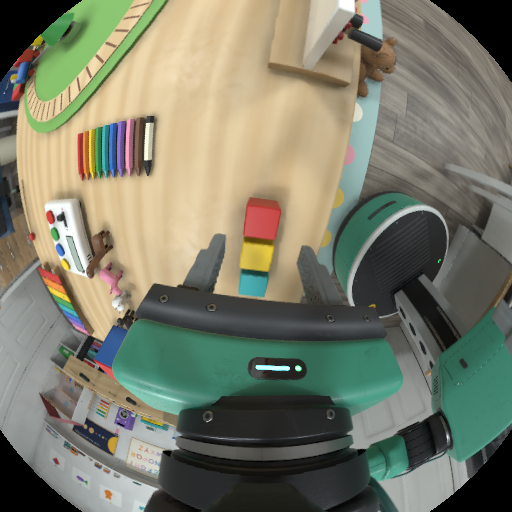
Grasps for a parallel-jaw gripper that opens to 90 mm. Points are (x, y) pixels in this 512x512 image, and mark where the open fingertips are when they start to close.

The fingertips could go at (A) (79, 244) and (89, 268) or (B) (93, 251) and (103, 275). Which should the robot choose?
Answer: B

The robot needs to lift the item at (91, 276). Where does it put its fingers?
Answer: [[87, 256], [103, 261]]

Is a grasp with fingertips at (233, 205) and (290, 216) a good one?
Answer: Yes

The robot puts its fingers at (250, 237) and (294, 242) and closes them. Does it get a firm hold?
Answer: No

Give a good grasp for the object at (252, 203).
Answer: [[237, 211], [285, 218]]

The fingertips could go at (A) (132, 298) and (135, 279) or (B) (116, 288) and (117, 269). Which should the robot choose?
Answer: B

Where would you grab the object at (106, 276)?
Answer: [[99, 265], [130, 288]]

